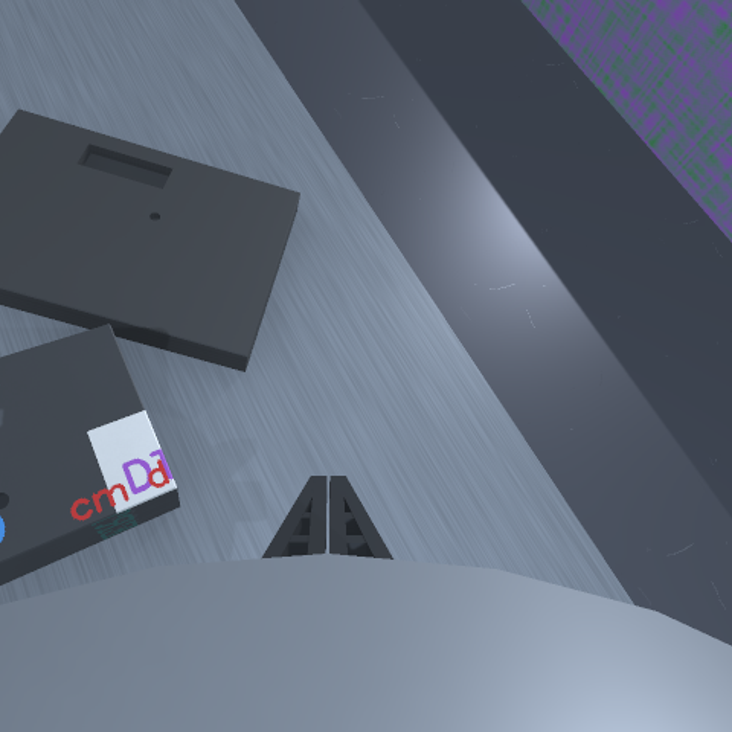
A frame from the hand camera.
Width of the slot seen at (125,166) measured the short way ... 1.4 centimetres
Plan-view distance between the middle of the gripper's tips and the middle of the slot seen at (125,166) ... 19.6 centimetres
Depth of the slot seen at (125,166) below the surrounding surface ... 0.6 centimetres
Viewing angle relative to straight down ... 31 degrees
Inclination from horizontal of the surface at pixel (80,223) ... 0 degrees
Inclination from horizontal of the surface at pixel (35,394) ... 0 degrees
